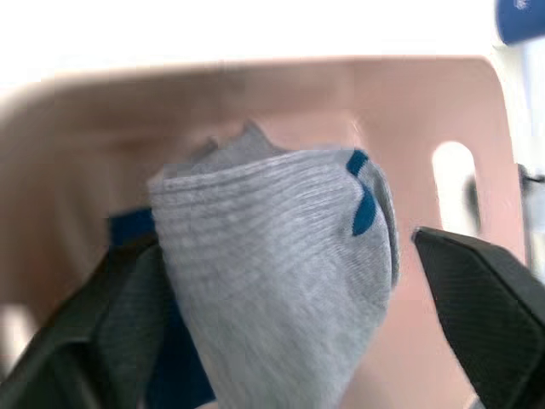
| depth reading for the grey socks at pixel column 272, row 280 | 8 cm |
| the spot at column 98, row 306 depth | 6 cm |
| the spot at column 534, row 108 observed depth | 46 cm |
| point-to-point distance the grey socks at pixel column 272, row 280–the spot at column 98, row 306 | 4 cm |
| the spot at column 176, row 182 depth from viewpoint | 7 cm |
| range to the spot at column 361, row 346 | 12 cm |
| the spot at column 208, row 299 depth | 8 cm |
| estimated depth of the spot at column 245, row 231 | 8 cm |
